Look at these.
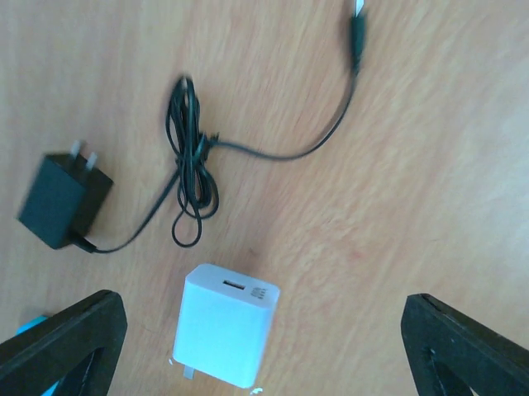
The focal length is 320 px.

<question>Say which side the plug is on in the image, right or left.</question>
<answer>left</answer>
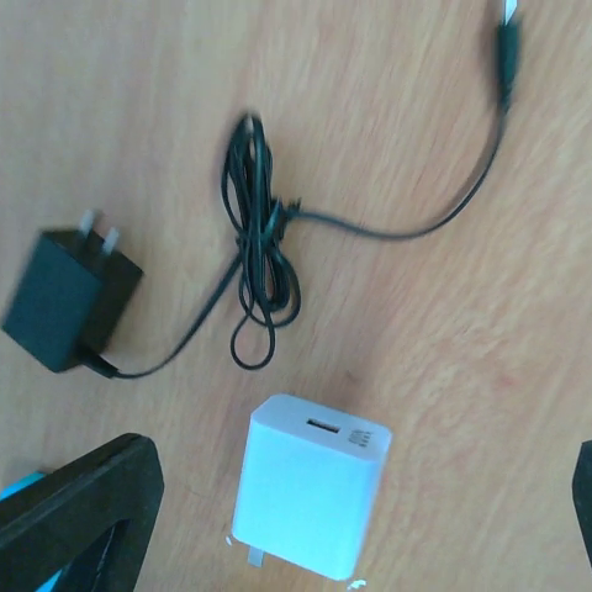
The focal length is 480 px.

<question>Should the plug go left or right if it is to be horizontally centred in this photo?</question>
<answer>right</answer>
